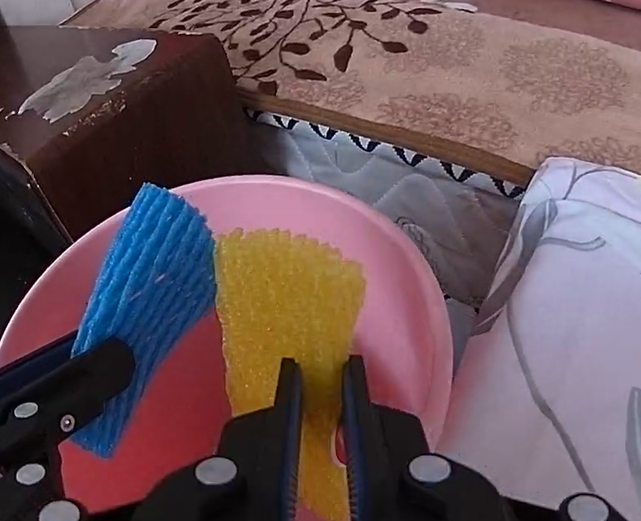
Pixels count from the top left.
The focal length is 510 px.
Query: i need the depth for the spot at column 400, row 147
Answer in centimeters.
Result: approximately 36.4 cm
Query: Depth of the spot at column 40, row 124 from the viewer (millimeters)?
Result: approximately 312 mm
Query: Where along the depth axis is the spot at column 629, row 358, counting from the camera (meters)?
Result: approximately 0.201 m
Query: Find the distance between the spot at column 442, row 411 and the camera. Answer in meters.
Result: approximately 0.173 m
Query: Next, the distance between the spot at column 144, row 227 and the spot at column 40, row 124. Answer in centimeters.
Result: approximately 22.3 cm
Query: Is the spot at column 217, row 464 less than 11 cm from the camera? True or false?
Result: true
